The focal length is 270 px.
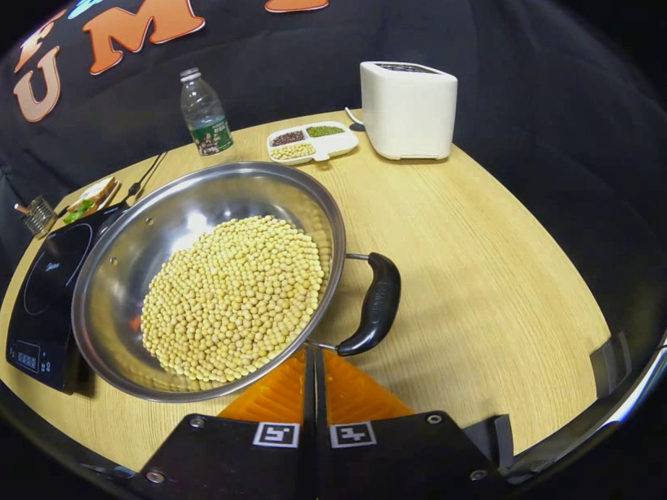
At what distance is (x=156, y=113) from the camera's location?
468 millimetres

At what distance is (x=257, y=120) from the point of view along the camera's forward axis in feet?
1.927

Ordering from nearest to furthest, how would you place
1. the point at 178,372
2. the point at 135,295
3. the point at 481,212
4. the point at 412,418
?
the point at 412,418 < the point at 178,372 < the point at 135,295 < the point at 481,212

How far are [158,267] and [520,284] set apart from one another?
1.219 feet

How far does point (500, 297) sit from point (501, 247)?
0.068 metres

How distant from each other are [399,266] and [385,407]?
0.525 feet

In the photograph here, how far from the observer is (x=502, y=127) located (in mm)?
569

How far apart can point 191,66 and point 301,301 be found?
0.671 metres

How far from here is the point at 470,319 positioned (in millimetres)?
185

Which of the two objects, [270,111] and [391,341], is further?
[270,111]

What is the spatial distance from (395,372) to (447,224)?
0.596 feet

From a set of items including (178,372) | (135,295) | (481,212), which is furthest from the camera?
(481,212)

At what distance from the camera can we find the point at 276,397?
0.092 metres

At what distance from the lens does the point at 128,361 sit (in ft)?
0.479

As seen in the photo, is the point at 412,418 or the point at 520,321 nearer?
the point at 412,418

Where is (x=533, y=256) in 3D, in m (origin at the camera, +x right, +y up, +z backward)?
(0.218, -0.010, -0.219)

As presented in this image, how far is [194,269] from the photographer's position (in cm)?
23.0

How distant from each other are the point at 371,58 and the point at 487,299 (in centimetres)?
68.6

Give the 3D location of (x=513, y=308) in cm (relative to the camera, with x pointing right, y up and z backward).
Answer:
(16.2, -5.9, -18.5)

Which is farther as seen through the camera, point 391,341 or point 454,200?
point 454,200

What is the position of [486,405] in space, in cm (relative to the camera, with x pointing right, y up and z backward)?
(11.5, -12.9, -13.1)

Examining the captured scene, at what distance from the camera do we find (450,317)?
0.189m

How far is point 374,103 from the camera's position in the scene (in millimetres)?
311
